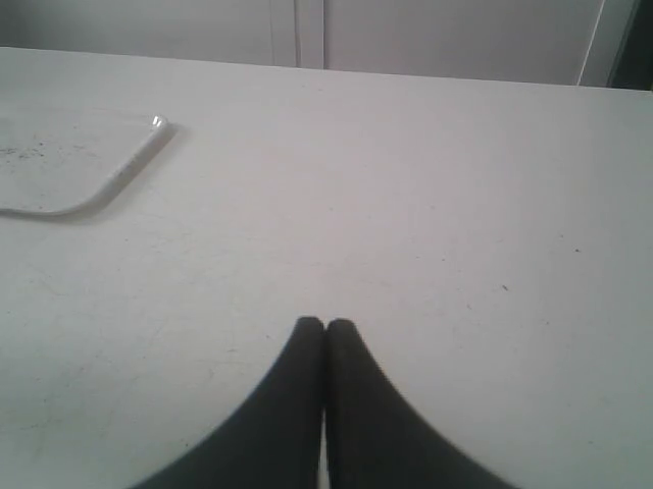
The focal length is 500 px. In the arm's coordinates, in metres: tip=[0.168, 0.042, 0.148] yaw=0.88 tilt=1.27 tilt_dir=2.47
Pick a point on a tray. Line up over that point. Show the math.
Tray: at (123, 174)
Where the gripper would land: below the picture
Error right in the picture ~ -0.192 m
Error up in the picture ~ 0.329 m
Picture right, in the arm's axes = (cos(yaw), sin(yaw)) = (cos(0.88), sin(0.88)) = (0.637, 0.771)
Picture up, in the arm's axes = (-sin(yaw), cos(yaw)) = (-0.771, 0.637)
Move = error right * picture right + error up * picture up = -0.192 * (0.637, 0.771) + 0.329 * (-0.771, 0.637) = (-0.376, 0.062) m
Goal = tip + move = (0.168, 0.042) + (-0.376, 0.062) = (-0.208, 0.104) m
Distance to move = sqrt((-0.376)**2 + 0.062**2) = 0.381 m
Lined up to begin with (within 0.02 m)? 0.381 >= 0.02, so no
